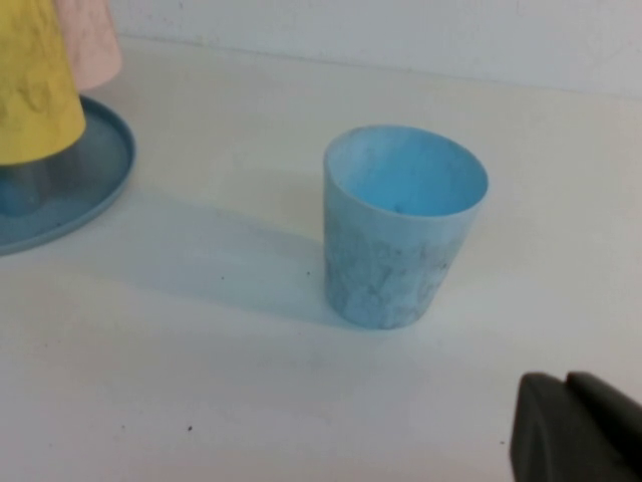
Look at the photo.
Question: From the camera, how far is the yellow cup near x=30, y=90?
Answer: 289 mm

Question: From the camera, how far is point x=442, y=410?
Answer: 292 mm

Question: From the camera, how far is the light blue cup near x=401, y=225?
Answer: 259 mm

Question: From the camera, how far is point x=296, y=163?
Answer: 432 mm

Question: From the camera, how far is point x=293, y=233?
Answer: 376 mm

